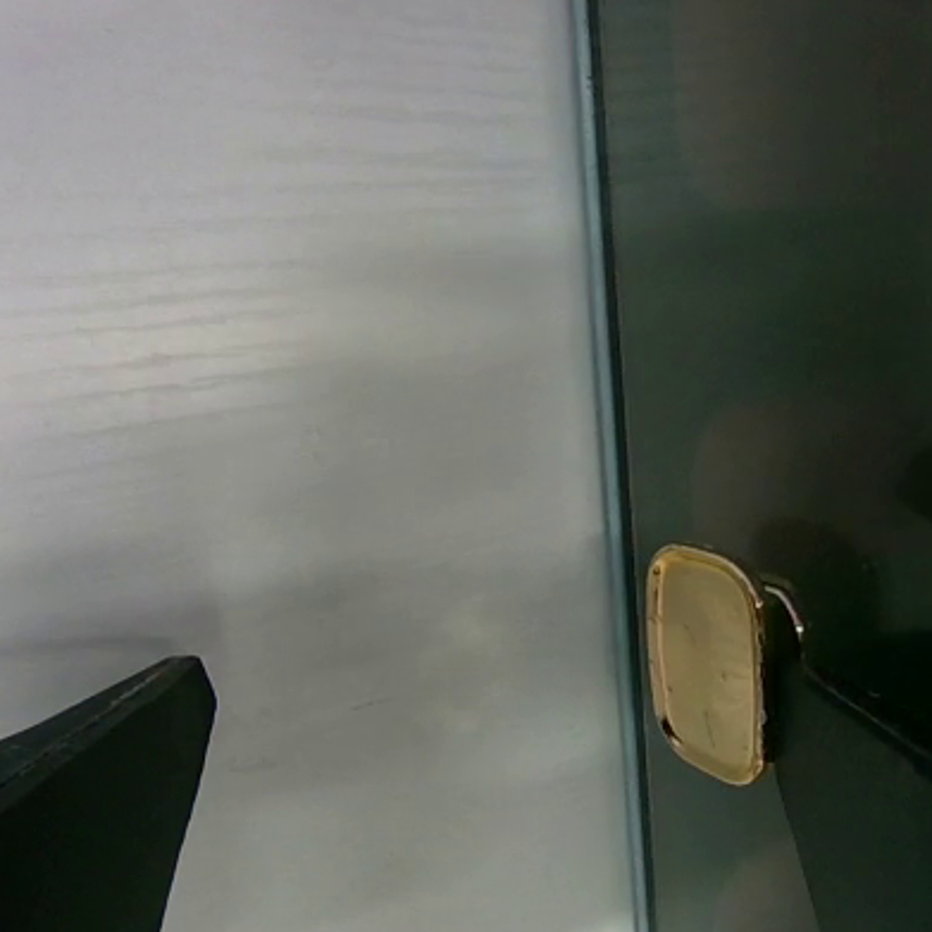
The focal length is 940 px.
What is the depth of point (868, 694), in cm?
12.1
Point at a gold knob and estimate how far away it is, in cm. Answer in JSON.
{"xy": [706, 661], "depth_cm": 15.1}
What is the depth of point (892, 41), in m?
0.108
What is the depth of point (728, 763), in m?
0.152
